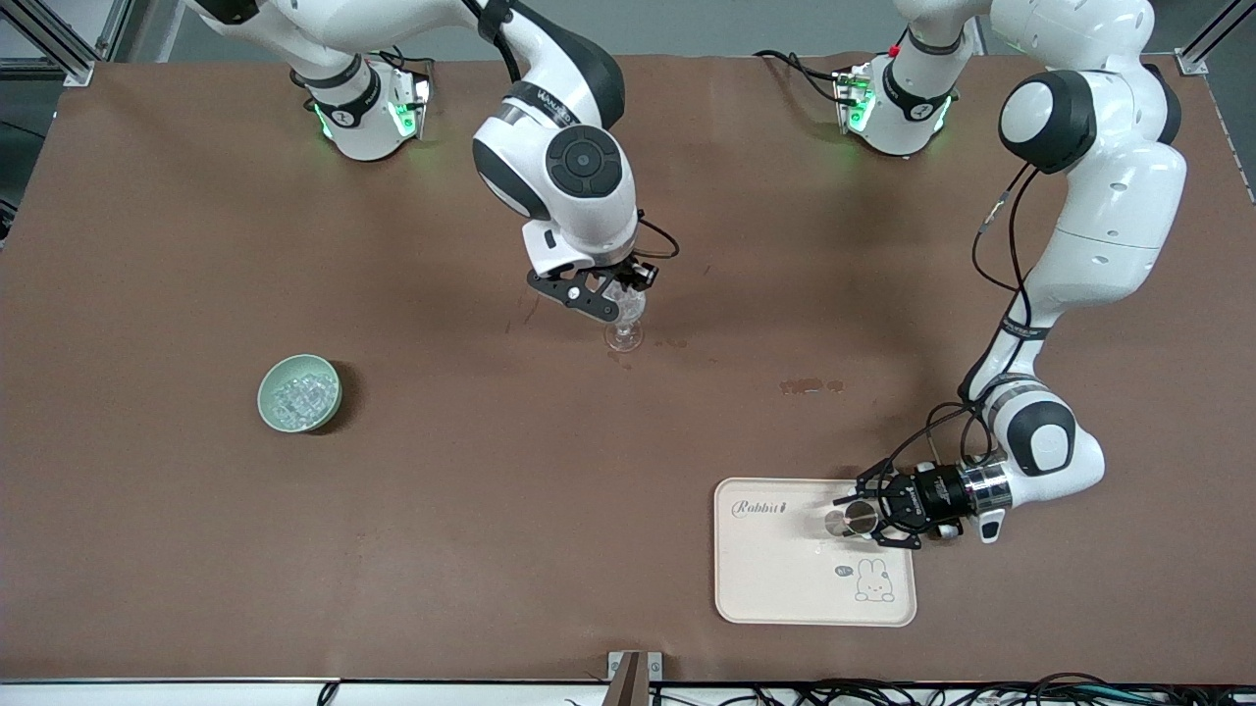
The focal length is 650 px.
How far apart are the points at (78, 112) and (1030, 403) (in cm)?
184.2
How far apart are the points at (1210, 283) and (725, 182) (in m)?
0.89
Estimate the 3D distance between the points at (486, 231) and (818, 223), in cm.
63.1
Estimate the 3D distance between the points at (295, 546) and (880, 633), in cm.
92.1
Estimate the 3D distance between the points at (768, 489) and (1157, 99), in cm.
70.9
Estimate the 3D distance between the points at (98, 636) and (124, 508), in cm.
19.5
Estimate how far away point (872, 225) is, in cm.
122.1
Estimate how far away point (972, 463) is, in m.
0.92
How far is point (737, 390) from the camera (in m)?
1.11
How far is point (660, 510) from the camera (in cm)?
104.5
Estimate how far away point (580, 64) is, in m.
0.63
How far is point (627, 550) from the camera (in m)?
1.03
